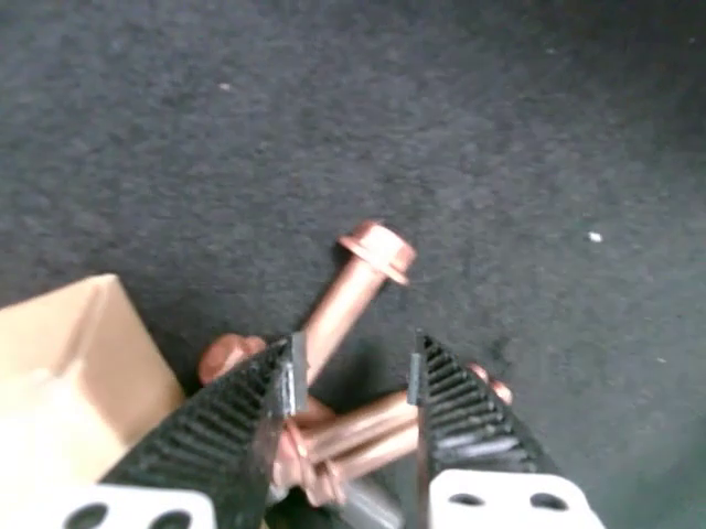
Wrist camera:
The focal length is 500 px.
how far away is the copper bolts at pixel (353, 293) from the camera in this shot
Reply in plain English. The copper bolts at pixel (353, 293) sits about 14.5 cm away.
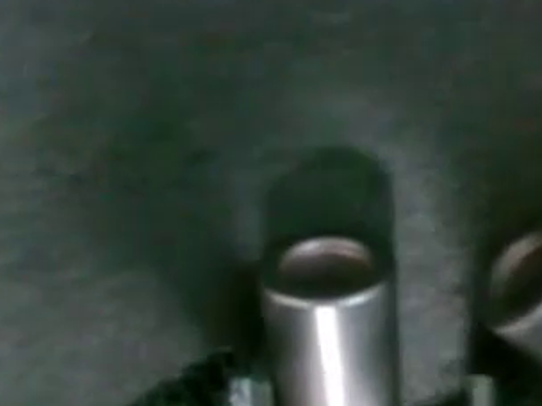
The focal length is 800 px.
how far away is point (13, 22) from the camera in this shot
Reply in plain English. Point (13, 22) sits about 9.6 cm away.
